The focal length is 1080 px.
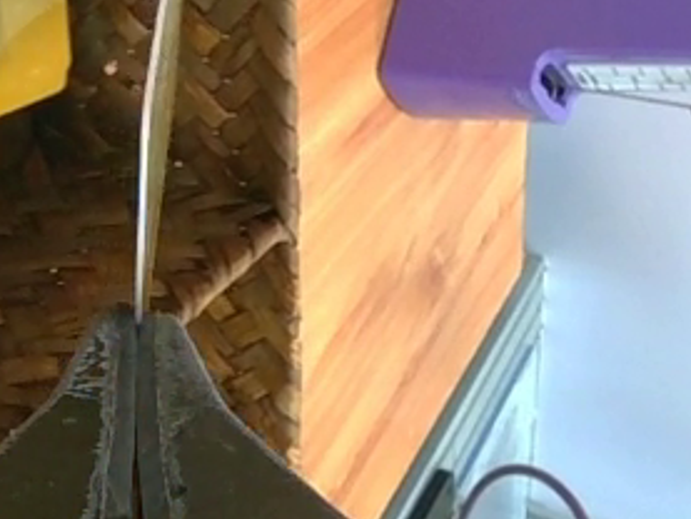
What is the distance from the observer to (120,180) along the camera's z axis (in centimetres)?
26.3

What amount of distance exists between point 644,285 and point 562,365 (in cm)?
11.1

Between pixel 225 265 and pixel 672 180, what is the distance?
0.60 metres

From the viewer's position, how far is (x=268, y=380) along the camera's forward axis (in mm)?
265

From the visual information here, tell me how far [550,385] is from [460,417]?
8.06 inches

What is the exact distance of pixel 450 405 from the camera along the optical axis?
2.401 ft

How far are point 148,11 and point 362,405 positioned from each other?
354 millimetres

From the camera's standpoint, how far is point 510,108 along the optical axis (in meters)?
0.50

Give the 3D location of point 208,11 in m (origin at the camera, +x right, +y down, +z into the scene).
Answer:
(-0.030, -0.054, 0.233)

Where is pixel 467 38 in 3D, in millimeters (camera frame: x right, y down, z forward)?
(50, -95, 472)

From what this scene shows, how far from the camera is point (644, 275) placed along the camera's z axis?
32.90 inches

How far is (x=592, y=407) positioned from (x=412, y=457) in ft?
1.01

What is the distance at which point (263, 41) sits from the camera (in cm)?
23.2

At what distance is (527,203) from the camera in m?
0.84

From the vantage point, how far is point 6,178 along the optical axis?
264 mm

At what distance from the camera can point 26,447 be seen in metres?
0.09

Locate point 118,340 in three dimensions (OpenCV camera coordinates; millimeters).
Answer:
(-26, 9, 123)
